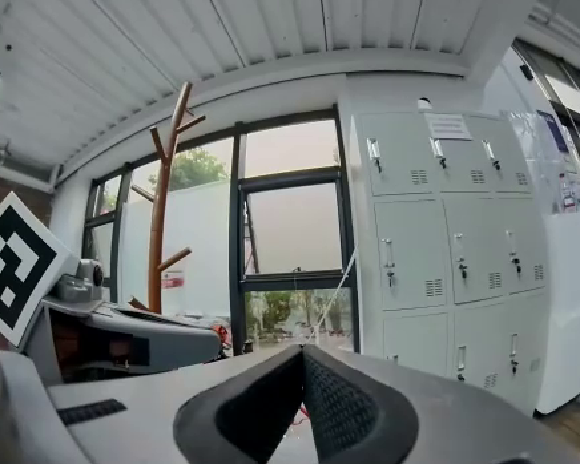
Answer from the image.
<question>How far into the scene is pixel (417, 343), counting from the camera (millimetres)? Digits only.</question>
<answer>605</answer>
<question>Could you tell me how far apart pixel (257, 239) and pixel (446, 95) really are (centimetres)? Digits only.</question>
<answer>203.2</answer>
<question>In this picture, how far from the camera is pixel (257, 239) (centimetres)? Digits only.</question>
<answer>171.9</answer>
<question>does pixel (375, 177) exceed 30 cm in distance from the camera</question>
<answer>Yes</answer>
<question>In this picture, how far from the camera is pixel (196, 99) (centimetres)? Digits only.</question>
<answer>160.9</answer>
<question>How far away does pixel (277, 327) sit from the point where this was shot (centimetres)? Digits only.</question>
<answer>151.0</answer>
